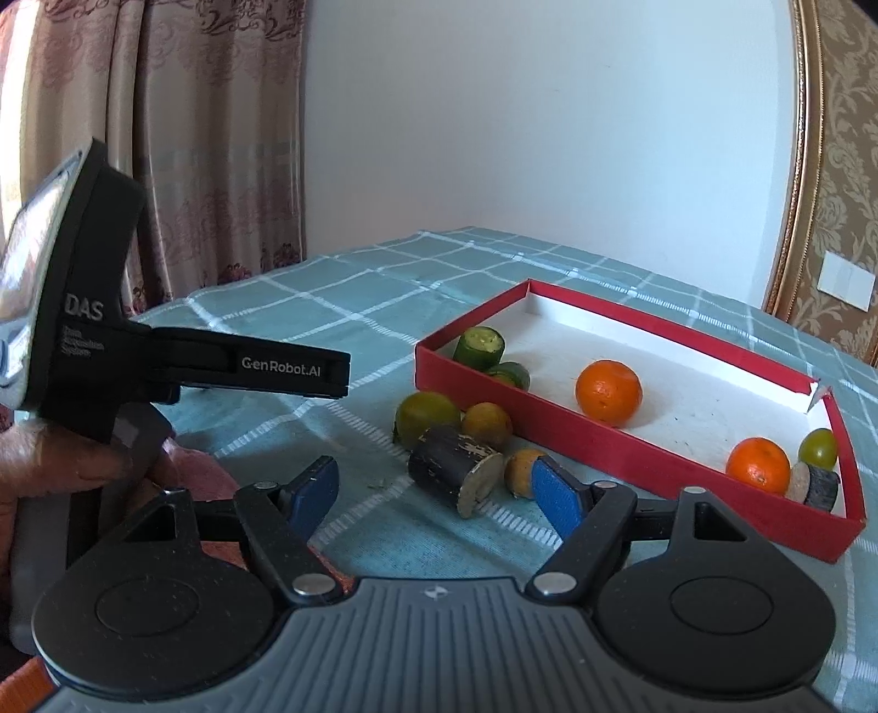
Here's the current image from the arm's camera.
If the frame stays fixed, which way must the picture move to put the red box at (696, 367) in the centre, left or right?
left
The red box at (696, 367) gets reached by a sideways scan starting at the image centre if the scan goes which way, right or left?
right
